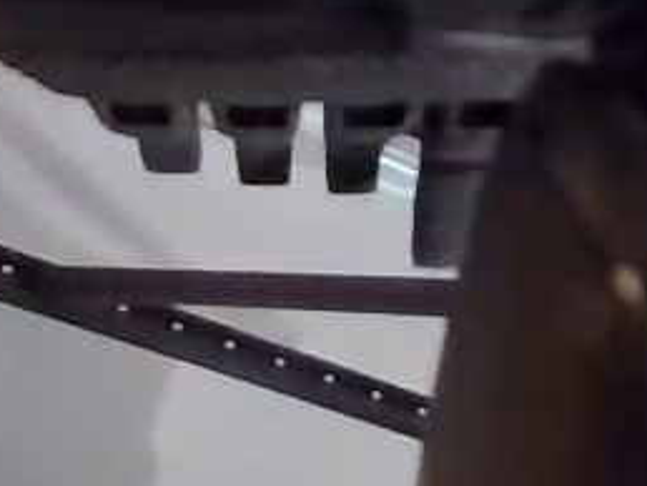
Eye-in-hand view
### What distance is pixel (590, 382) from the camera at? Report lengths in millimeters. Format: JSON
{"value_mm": 51}

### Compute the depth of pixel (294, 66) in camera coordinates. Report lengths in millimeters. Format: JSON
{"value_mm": 63}

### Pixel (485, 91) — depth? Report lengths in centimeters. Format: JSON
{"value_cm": 6.7}

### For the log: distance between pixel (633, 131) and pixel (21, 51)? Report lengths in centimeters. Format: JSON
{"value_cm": 4.6}

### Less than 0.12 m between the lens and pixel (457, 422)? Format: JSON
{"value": true}

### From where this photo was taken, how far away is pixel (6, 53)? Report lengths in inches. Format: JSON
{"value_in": 2.4}

